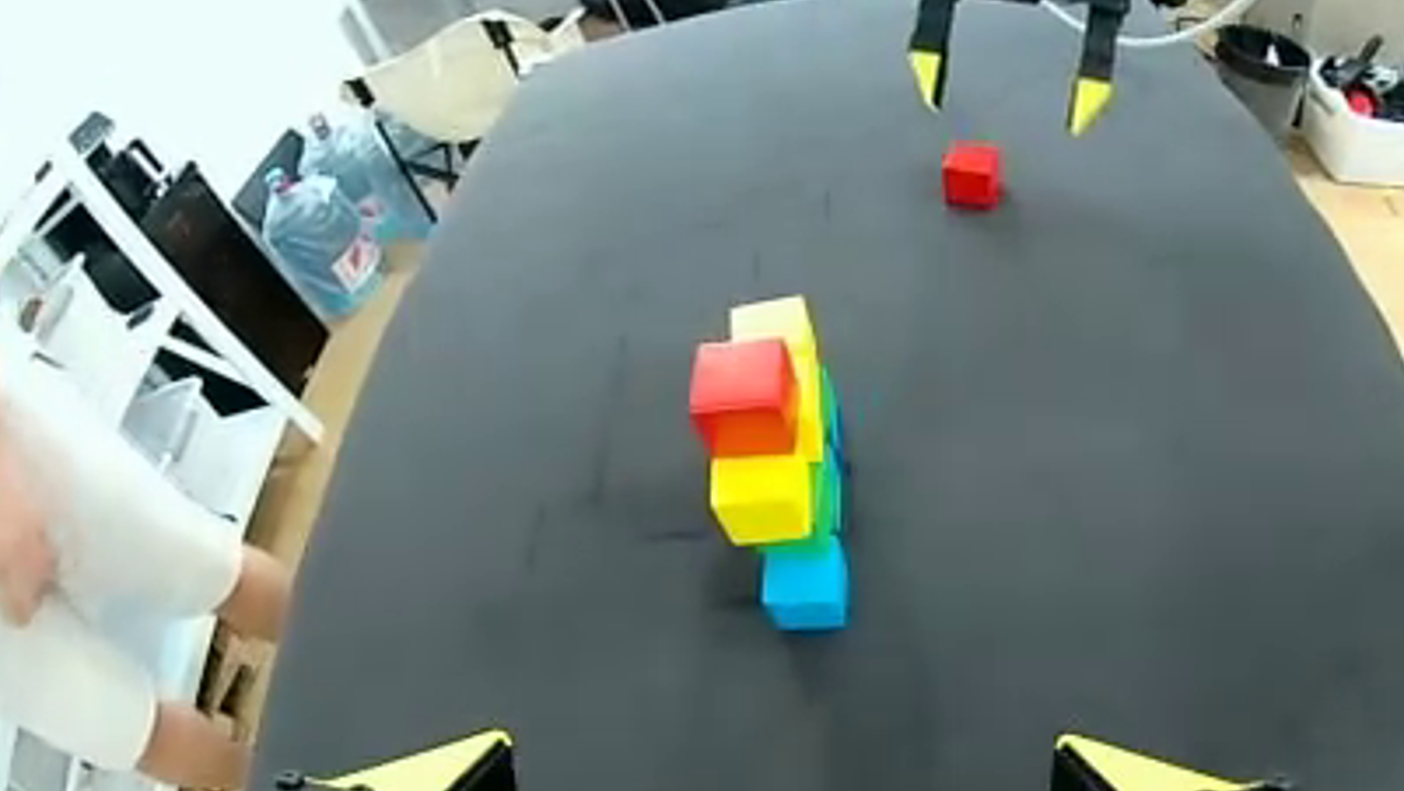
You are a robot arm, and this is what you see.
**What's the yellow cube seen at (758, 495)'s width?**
About 3.5 cm, judging by the image.

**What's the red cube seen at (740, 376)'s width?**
About 3.4 cm, judging by the image.

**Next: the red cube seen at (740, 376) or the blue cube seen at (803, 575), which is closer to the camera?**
That's the red cube.

